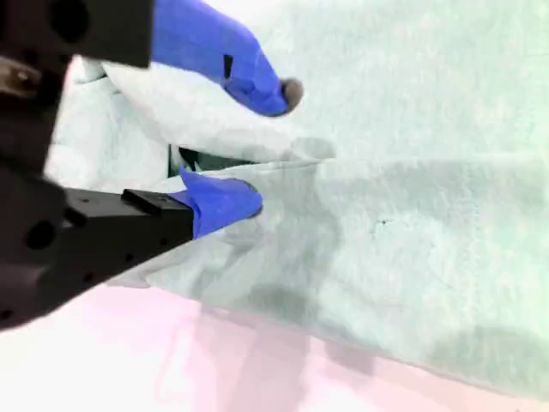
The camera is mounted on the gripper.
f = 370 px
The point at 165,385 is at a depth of 7.3 in.
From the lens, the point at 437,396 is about 4.6 in away.
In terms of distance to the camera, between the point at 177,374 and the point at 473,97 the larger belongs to the point at 177,374.
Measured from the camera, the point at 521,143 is 4.3 in away.
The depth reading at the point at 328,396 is 5.4 in.
